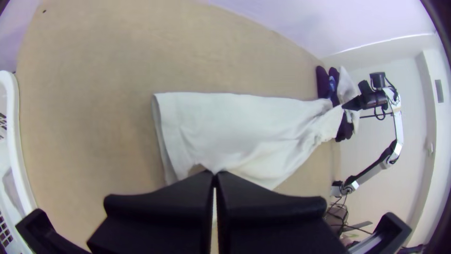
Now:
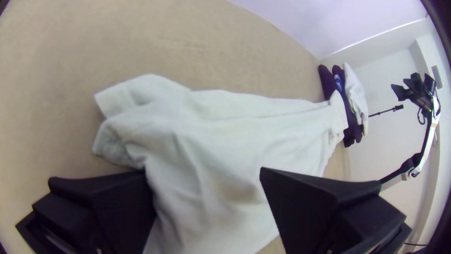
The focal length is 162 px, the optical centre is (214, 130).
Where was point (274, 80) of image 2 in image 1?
[264, 86]
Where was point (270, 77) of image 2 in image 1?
[262, 85]
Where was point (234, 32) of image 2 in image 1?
[237, 53]
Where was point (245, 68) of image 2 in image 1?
[243, 80]
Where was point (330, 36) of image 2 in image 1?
[331, 39]
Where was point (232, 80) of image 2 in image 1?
[234, 89]
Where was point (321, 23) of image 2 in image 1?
[322, 28]
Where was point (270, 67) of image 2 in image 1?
[263, 76]
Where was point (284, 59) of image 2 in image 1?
[277, 67]
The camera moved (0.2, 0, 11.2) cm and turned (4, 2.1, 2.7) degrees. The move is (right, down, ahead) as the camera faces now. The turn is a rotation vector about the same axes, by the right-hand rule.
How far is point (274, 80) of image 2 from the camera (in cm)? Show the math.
Match in image 1: (264, 86)
Lens distortion: too large to triangulate
Depth ≈ 22.3 cm
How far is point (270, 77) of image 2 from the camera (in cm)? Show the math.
Match in image 1: (262, 85)
Lens distortion: too large to triangulate
Depth ≈ 21.8 cm
